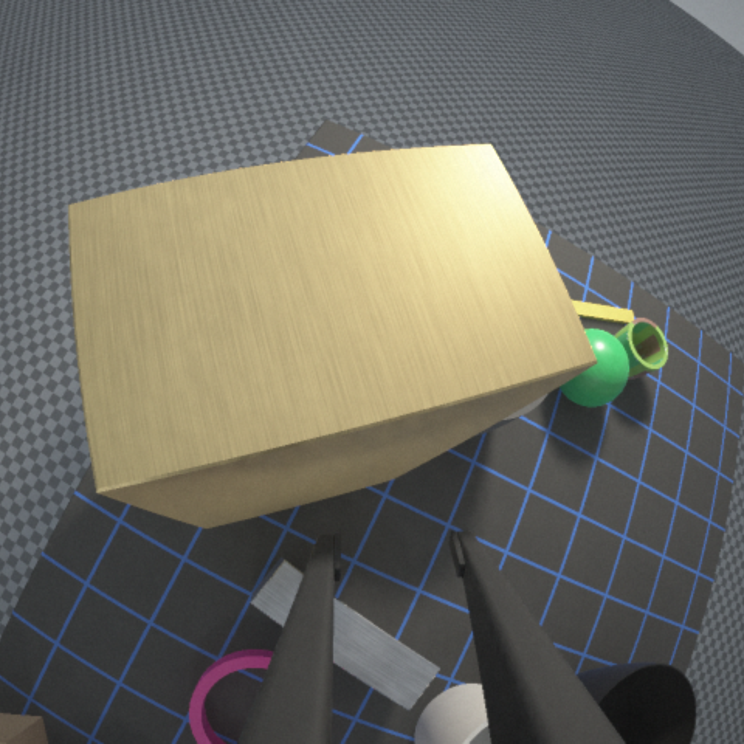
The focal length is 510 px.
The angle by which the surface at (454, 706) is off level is 85 deg.
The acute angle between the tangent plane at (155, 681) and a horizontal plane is 0 deg.
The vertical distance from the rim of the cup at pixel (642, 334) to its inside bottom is 4 cm.
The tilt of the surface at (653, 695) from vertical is 14 deg.
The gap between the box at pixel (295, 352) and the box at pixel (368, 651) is 3 cm.
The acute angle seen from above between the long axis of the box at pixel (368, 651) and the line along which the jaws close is 37 deg.
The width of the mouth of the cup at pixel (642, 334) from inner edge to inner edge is 4 cm.
